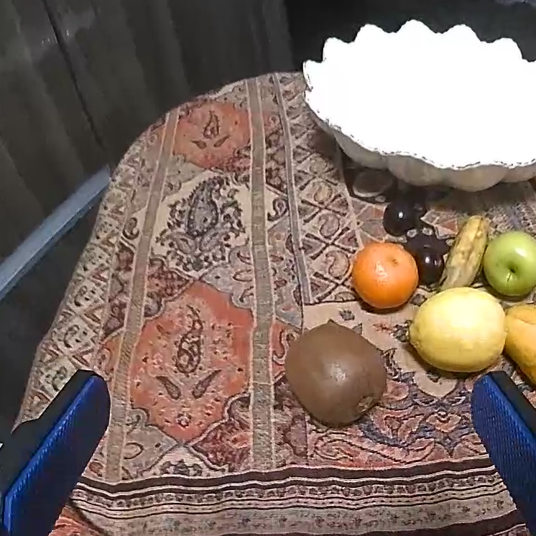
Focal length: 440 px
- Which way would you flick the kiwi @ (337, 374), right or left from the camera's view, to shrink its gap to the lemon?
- Right.
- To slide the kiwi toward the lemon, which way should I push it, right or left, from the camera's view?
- Right.
